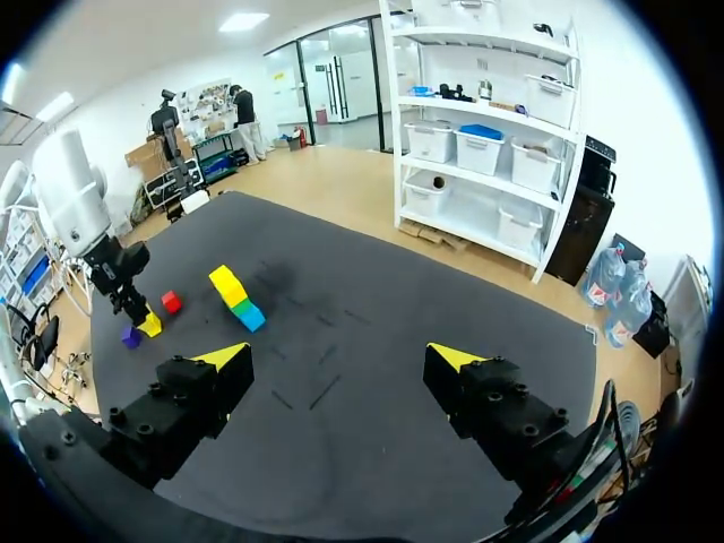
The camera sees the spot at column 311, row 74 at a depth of 318.4 centimetres.
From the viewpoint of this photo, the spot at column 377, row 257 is 45.2 centimetres away.
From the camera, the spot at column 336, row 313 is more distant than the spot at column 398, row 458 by 16.9 centimetres.
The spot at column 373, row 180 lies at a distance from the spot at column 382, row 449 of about 262.8 centimetres.
